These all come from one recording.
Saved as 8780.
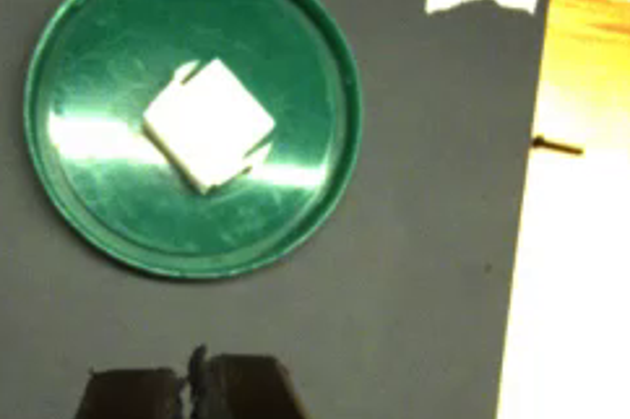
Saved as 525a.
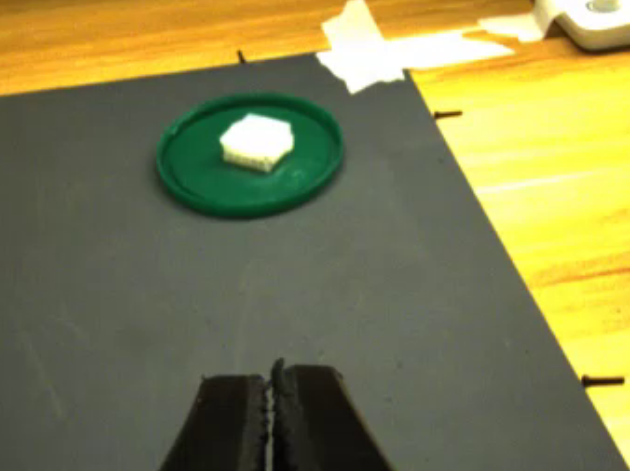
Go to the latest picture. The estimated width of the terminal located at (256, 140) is 2.7 cm.
